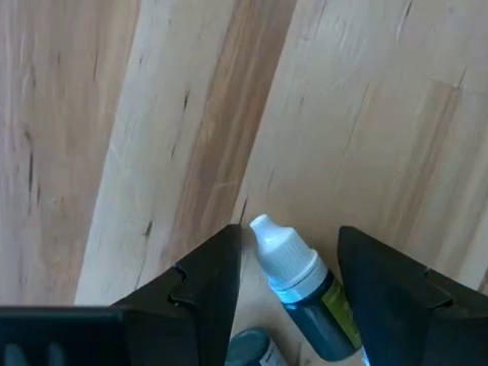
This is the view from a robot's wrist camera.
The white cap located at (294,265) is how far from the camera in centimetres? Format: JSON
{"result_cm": 9.6}
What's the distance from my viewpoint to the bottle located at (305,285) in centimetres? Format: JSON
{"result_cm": 9.6}
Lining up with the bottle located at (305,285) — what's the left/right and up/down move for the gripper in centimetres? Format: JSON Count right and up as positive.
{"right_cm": 0.2, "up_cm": -0.4}
